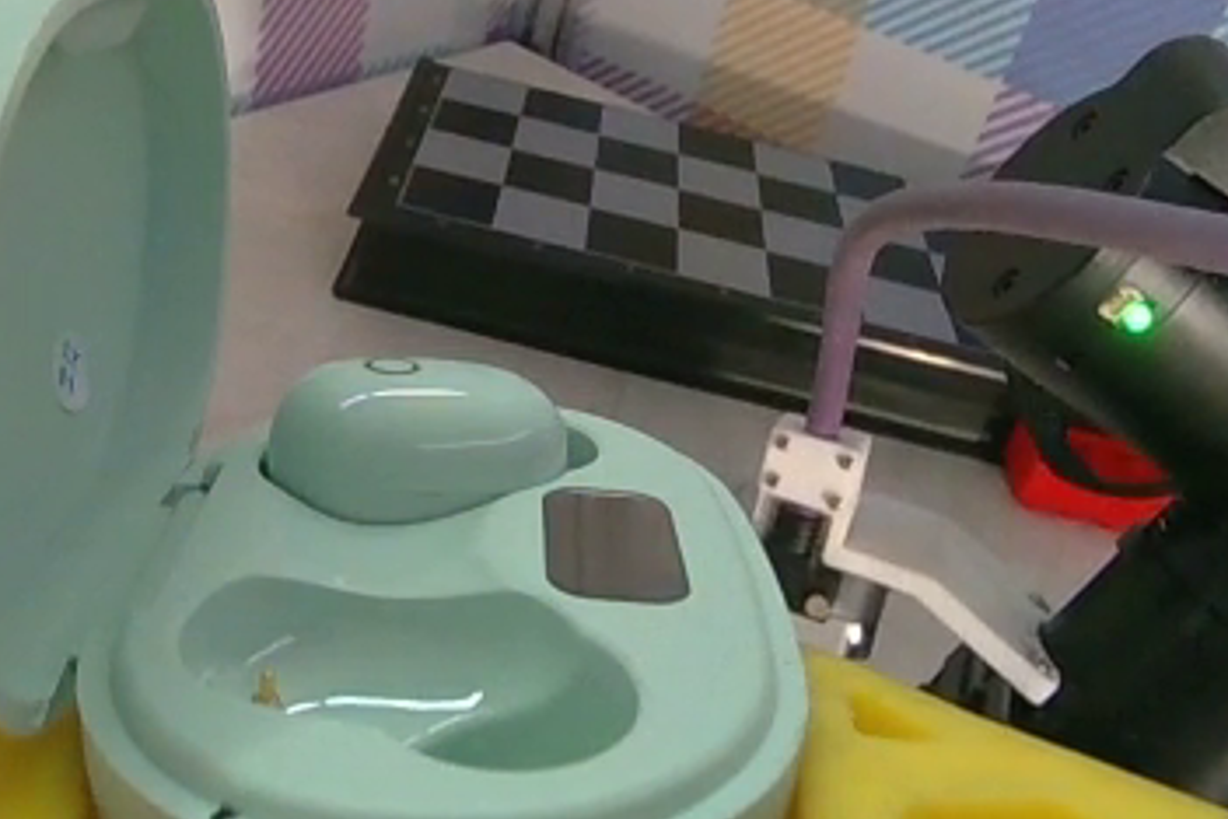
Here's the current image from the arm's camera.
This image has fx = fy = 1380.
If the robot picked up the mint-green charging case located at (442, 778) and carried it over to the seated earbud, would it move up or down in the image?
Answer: up
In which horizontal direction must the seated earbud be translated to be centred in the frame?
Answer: right
